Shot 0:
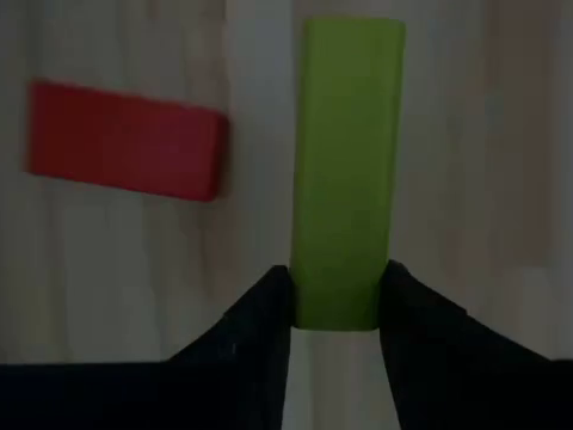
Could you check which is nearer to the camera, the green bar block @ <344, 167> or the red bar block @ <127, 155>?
green bar block

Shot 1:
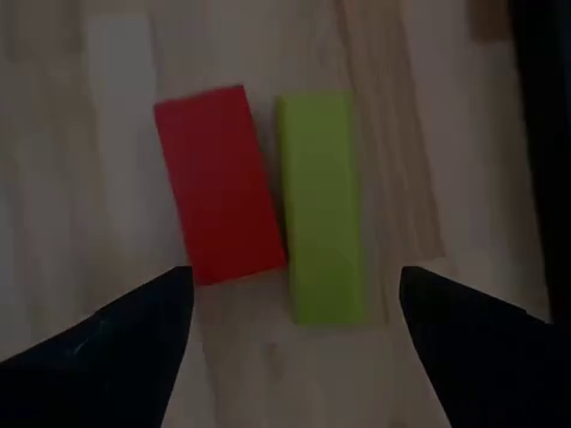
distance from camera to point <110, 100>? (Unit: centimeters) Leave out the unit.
13.5

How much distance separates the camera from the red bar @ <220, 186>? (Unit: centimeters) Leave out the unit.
11.7

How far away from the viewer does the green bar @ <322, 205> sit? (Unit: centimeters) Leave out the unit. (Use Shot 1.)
12.7

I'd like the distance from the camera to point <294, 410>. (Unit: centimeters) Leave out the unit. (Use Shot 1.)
14.0

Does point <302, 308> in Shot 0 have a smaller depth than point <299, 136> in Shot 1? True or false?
true

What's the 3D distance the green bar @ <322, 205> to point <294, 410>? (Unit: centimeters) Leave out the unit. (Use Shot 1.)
7.6

